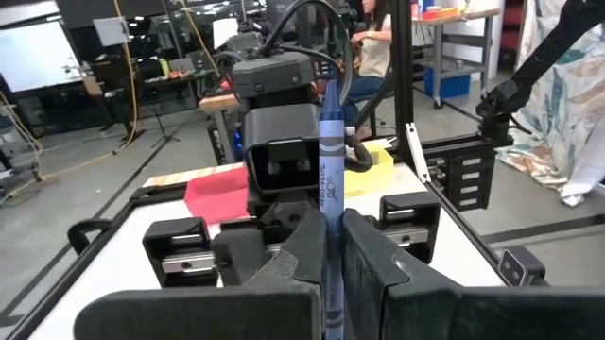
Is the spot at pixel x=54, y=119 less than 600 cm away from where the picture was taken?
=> Yes
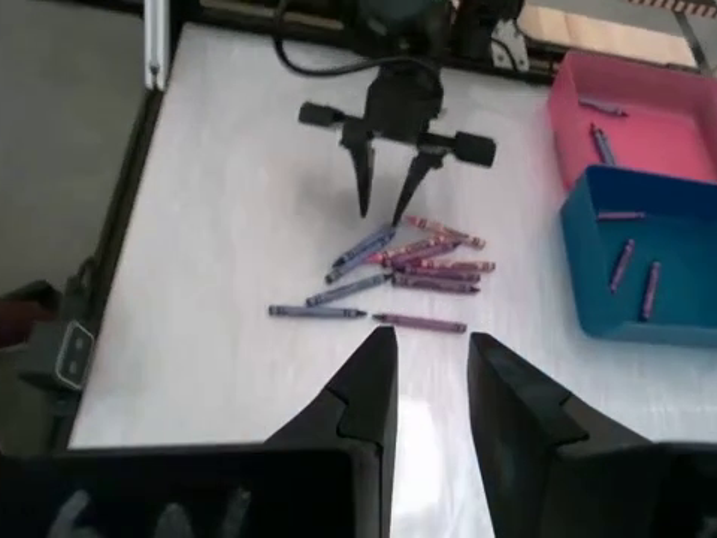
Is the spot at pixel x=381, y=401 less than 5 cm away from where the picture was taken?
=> No
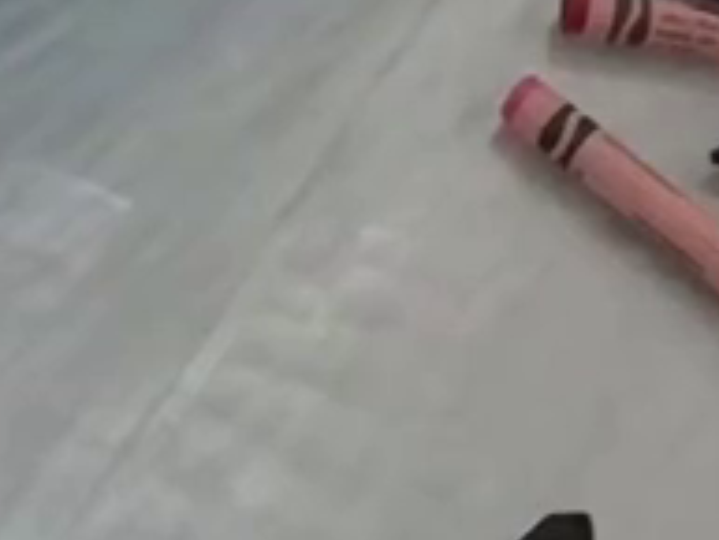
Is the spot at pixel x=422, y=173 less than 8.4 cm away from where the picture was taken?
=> No
